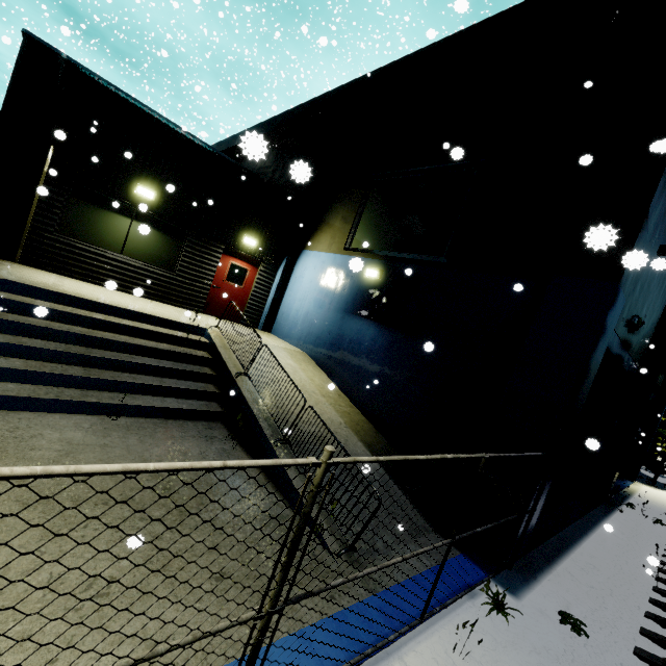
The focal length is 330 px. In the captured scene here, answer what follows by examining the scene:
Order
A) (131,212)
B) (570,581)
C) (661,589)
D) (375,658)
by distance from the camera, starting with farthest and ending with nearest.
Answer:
(131,212) → (661,589) → (570,581) → (375,658)

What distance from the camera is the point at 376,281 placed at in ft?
32.0

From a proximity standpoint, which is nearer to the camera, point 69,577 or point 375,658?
point 69,577

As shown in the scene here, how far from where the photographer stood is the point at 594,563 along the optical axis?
7031 mm

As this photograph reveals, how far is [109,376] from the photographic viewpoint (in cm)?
626

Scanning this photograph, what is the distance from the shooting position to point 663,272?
1027cm

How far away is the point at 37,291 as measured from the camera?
264 inches

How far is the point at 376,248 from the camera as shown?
10.3 metres

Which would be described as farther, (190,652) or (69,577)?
(69,577)

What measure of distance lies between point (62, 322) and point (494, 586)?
354 inches

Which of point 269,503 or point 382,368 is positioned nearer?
point 269,503

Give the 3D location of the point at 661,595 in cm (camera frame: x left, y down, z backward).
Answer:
(-632, 506, -641)

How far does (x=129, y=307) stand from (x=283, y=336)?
550 cm

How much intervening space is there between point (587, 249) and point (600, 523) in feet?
28.9

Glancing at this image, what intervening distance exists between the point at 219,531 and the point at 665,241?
12833 millimetres

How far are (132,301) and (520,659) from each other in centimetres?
1031

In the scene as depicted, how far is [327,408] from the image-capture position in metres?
8.26

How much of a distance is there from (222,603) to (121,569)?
1.01 metres

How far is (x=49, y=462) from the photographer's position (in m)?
4.21

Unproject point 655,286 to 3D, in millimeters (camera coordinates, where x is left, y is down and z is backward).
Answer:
(-9710, -1396, -10039)

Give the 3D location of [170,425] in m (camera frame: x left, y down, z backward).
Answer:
(3.07, 1.73, -6.27)

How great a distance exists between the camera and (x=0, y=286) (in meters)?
6.35

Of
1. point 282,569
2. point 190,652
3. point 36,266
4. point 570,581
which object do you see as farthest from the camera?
point 36,266
